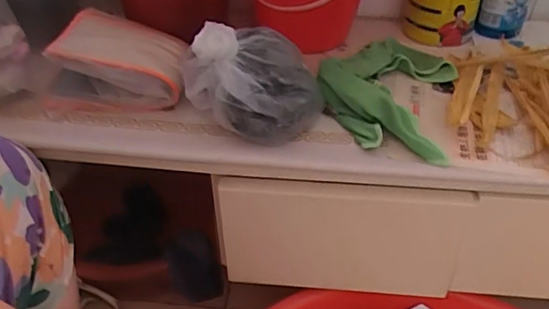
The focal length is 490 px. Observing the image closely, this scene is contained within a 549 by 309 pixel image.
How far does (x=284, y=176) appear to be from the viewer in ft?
1.748

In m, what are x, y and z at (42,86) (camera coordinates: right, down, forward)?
(-0.273, -0.080, 0.577)

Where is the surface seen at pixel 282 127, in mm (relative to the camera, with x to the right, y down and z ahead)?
(8, -29, 520)

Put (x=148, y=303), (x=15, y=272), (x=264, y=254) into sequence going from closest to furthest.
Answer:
(x=15, y=272) → (x=264, y=254) → (x=148, y=303)

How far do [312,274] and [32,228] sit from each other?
0.320 metres

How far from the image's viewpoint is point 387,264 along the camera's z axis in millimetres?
590

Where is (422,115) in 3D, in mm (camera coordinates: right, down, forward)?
(177, -46, 585)

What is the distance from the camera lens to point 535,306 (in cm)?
62.7

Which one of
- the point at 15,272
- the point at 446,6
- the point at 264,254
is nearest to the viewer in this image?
the point at 15,272

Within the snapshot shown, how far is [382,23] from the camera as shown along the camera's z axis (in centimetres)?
75.2

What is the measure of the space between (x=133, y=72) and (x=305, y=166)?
216mm

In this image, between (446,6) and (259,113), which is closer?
(259,113)

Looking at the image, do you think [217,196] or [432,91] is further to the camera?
[432,91]

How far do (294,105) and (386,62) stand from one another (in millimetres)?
189

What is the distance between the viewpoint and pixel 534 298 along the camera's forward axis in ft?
2.038

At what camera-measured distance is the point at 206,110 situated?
56.4cm

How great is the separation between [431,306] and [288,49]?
384mm

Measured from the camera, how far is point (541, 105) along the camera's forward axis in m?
0.568

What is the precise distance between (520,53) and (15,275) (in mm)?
627

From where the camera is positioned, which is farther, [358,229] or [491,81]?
[491,81]

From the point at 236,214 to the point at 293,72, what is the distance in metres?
0.176

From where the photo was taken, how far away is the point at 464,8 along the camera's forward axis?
0.689 m

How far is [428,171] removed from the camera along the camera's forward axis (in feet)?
1.664
